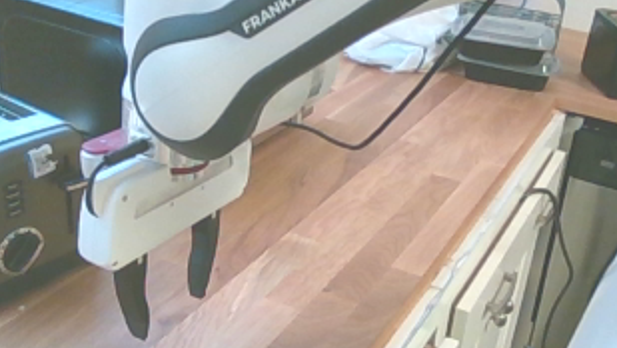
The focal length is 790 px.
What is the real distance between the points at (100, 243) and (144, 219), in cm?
4.4
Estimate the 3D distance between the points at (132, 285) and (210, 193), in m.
0.11
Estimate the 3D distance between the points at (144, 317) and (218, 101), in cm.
28.7
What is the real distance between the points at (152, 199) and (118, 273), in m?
0.08
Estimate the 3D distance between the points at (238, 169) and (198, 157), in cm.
22.8
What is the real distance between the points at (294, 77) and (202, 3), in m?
0.15
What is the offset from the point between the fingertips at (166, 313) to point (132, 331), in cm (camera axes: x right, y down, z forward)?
-2.1, 0.9, -4.2
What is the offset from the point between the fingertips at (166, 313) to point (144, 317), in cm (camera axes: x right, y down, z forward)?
-0.7, -0.5, -5.2
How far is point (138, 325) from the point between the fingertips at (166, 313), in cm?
5.3
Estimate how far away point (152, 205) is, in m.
0.67
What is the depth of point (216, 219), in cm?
78.0
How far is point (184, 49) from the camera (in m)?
0.52
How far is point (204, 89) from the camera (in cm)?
51.4
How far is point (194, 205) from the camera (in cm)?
72.5
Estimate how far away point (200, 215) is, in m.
0.74
